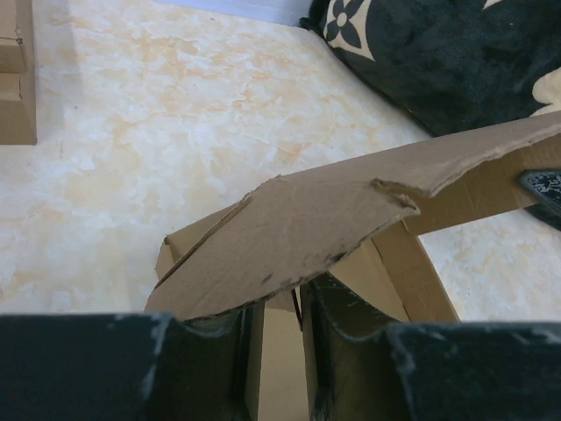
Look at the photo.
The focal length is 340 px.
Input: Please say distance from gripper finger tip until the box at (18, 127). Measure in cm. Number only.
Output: 27.7
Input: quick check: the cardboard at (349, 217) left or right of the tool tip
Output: right
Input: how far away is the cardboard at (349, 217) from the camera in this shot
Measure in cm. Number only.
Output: 8.3
